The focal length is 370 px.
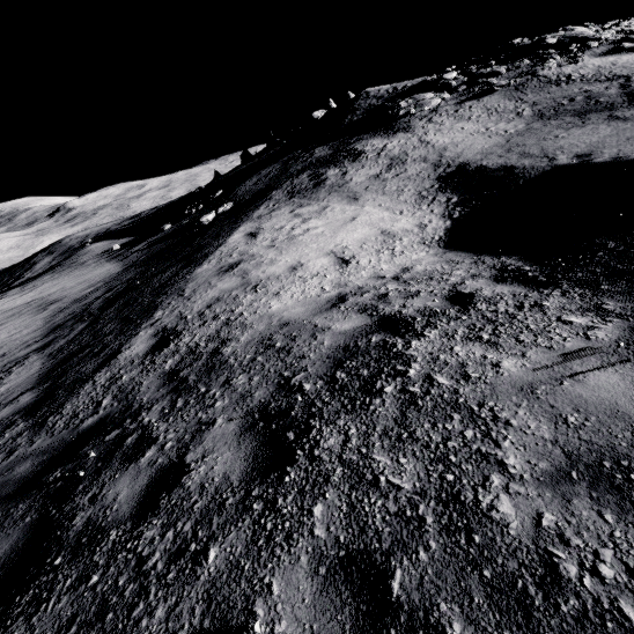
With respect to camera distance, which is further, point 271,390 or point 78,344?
point 78,344

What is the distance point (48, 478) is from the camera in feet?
12.5

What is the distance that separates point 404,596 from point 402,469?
788 mm

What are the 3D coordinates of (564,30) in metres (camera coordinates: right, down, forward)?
(15.67, -18.12, 24.98)

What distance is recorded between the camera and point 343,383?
3.58 metres

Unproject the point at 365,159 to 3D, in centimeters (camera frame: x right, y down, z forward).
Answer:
(226, -743, 1805)

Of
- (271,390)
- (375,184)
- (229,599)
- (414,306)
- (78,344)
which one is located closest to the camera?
(229,599)

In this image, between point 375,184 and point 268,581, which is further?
point 375,184

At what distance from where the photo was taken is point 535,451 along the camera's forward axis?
223 centimetres

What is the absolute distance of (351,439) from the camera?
2.84 metres

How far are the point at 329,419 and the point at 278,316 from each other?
3039mm

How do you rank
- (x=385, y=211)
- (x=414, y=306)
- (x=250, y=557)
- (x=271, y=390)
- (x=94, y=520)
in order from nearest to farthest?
(x=250, y=557), (x=94, y=520), (x=271, y=390), (x=414, y=306), (x=385, y=211)

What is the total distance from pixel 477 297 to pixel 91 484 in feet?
15.9

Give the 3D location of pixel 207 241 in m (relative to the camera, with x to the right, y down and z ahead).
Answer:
(-3.91, -2.68, 13.32)

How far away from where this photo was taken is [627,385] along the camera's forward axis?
8.23 ft

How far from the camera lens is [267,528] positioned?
2.33 m

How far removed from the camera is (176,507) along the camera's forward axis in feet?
9.09

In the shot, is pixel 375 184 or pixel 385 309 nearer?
pixel 385 309

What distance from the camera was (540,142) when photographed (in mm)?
13343

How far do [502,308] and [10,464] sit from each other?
6.23 m

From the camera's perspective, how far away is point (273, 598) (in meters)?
1.90

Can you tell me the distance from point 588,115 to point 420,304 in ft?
49.8

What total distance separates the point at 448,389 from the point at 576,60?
87.3 feet
